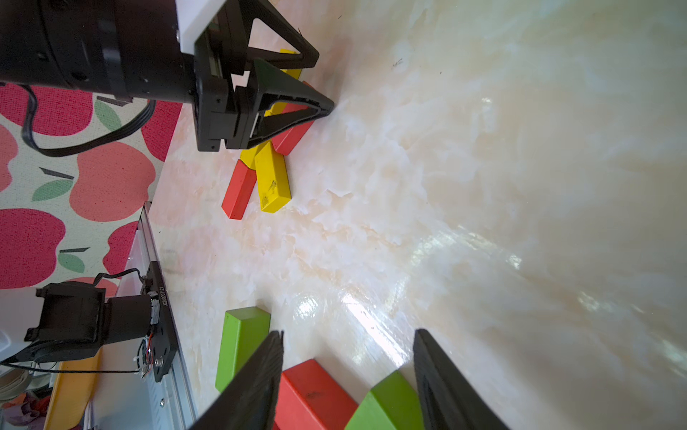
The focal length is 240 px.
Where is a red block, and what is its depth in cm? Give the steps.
Pixel: (242, 184)
Opposite edges: (229, 217), (248, 167)
Span in pixels = √((248 - 229)² + (217 - 167)²) = 53 px
Real span ≈ 5.8 cm
Depth = focal length · real span / span in pixels = 240 · 5.8 / 53 = 26.3 cm
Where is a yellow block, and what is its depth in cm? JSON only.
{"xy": [270, 166], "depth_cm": 23.2}
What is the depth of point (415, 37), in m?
0.170
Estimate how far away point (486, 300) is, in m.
0.121
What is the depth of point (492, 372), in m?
0.115
